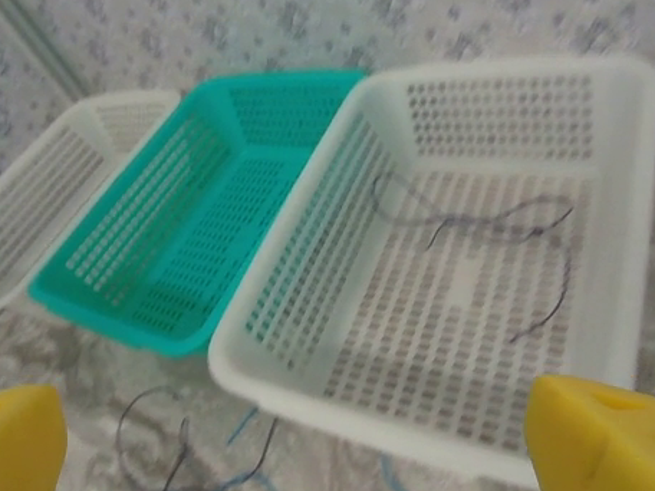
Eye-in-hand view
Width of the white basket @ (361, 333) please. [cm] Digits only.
26.5
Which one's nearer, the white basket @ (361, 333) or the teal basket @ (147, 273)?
white basket
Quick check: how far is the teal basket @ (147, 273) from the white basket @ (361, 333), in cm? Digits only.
28.9
